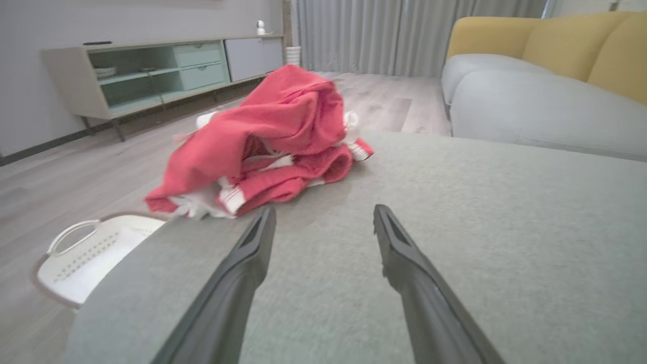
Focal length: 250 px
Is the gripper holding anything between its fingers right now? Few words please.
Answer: No, it's empty.
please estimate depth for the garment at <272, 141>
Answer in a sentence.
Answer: The camera sees the garment at <272, 141> at a depth of 0.24 m.
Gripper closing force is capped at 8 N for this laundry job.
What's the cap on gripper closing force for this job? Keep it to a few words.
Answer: 8 N
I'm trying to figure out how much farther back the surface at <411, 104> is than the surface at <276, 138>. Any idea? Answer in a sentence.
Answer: Along the optical axis, the surface at <411, 104> lies beyond the surface at <276, 138> by 1.82 m.
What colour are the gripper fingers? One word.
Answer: Black
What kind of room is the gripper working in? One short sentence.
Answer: It looks like a living room with a sofa and a low cabinet.
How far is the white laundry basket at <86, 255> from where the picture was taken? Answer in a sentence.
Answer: The depth of the white laundry basket at <86, 255> is 0.55 m.
